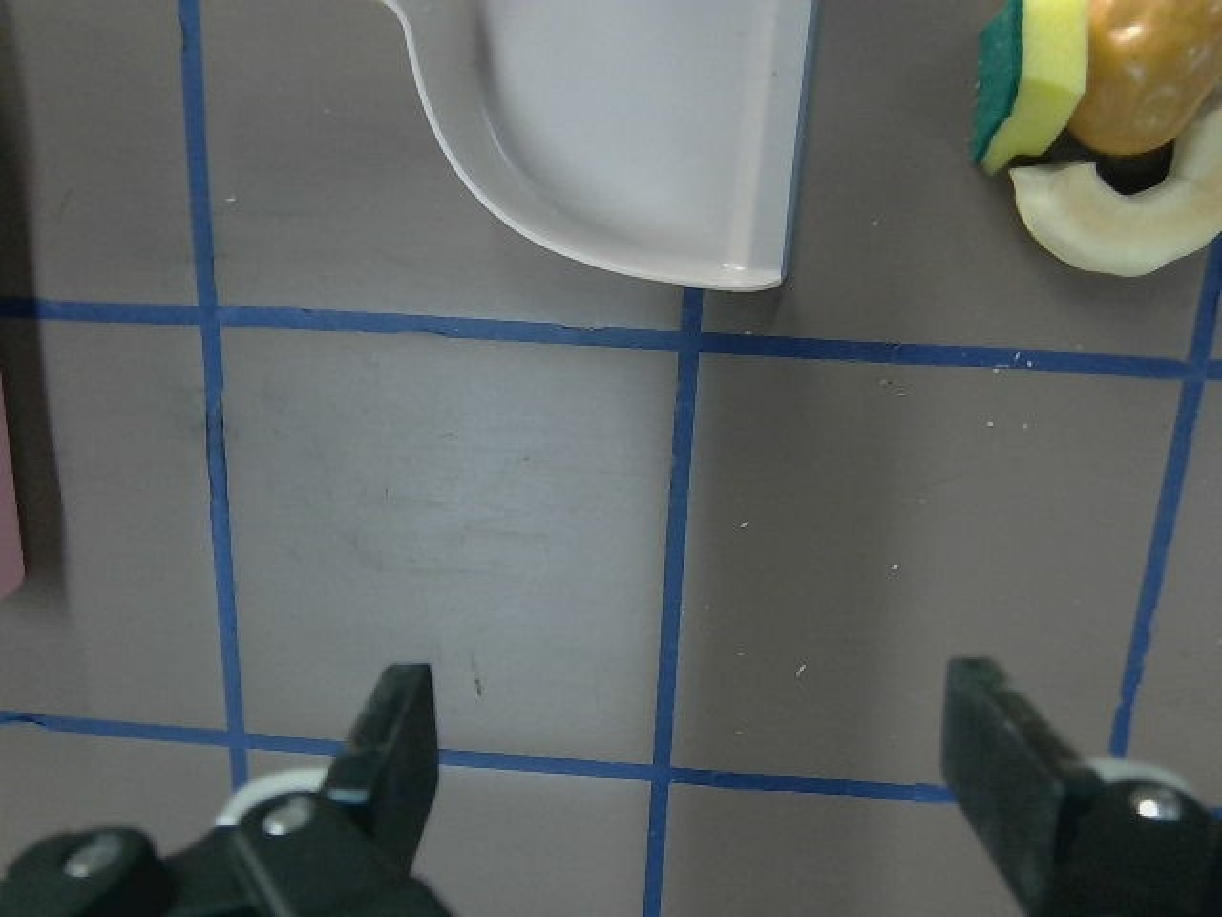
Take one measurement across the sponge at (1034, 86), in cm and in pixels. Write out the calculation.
Physical span ≈ 4.5 cm
Edges: (980, 82), (1083, 90)
Span in the image = √((1083 − 980)² + (90 − 82)²) = 103 px
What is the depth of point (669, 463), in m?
0.447
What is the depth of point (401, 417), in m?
0.449
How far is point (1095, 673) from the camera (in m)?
0.461
